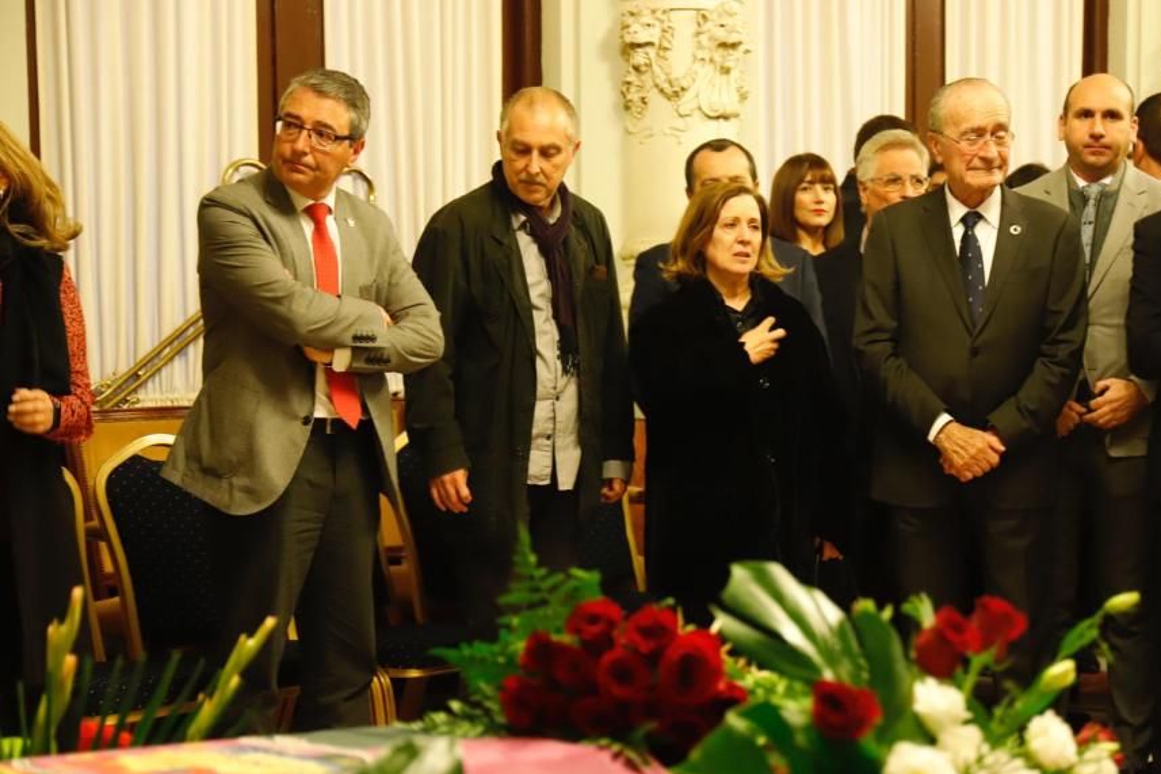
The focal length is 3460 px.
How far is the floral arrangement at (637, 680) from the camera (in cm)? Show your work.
Edge pixels: (518, 657), (744, 699)
Actual size ≈ 26.0 cm
Size in the image = √((744 - 518)² + (699 - 657)²) = 230 px
Distance from the camera = focal length × actual size / size in the image = 3460 × 26.0 / 230 = 391.1 cm
